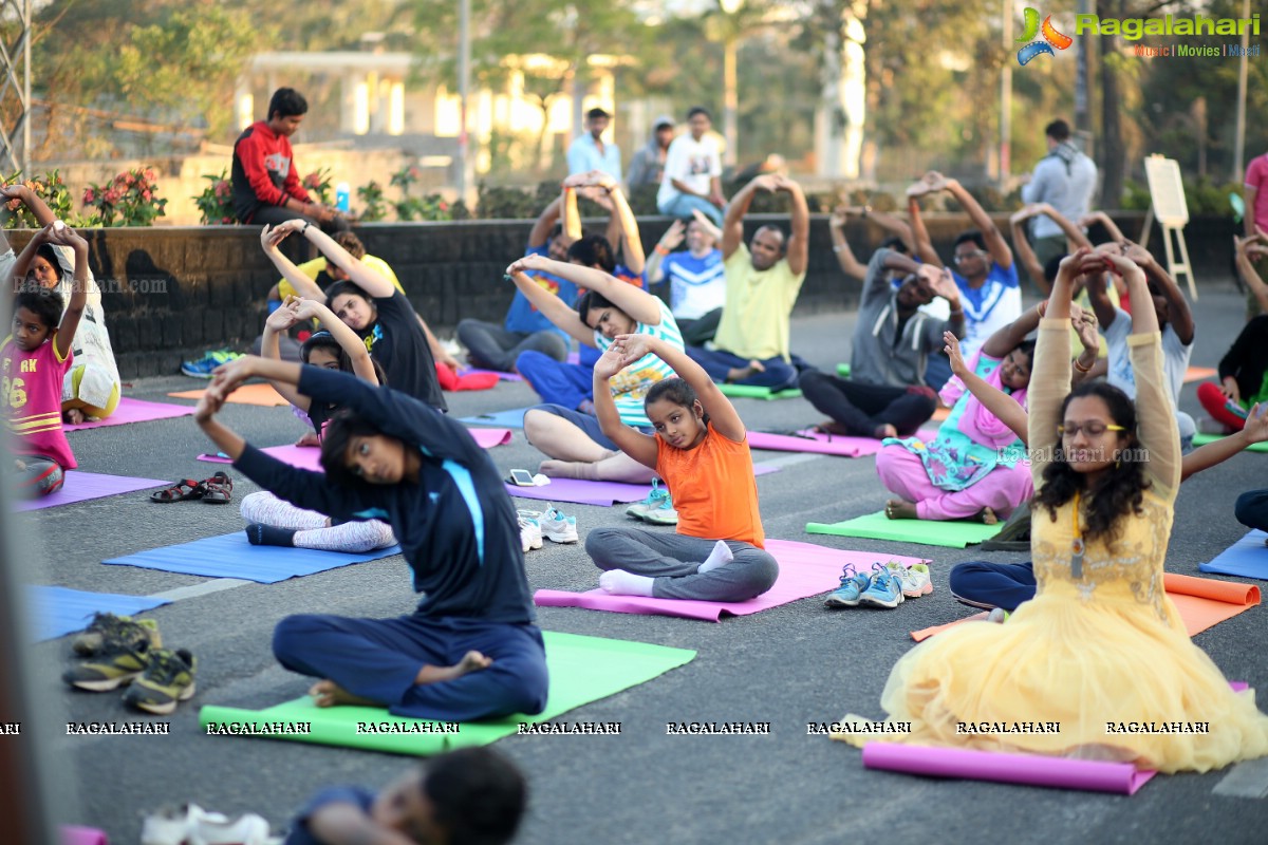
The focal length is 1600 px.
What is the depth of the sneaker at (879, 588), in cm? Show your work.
Edges: (859, 597), (904, 597)
Actual size across the view ~ 18.1 cm
Size in pixels = 904 - 859 = 45 px
Depth = focal length * actual size / size in pixels = 1600 * 18.1 / 45 = 643.6 cm
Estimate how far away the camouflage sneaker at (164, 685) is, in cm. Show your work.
Edges: (125, 691), (195, 690)
Actual size across the view ~ 21.3 cm
Size in pixels = sqrt((195 - 125)**2 + (691 - 690)**2) = 70 px
Depth = focal length * actual size / size in pixels = 1600 * 21.3 / 70 = 486.9 cm
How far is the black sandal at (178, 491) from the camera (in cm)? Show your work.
Edges: (150, 496), (205, 489)
Actual size across the view ~ 27.8 cm
Size in pixels = sqrt((205 - 150)**2 + (496 - 489)**2) = 55 px
Depth = focal length * actual size / size in pixels = 1600 * 27.8 / 55 = 808.7 cm
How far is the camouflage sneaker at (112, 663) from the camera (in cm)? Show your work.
Edges: (66, 682), (152, 648)
Actual size across the view ~ 28.7 cm
Size in pixels = sqrt((152 - 66)**2 + (682 - 648)**2) = 92 px
Depth = focal length * actual size / size in pixels = 1600 * 28.7 / 92 = 499.1 cm
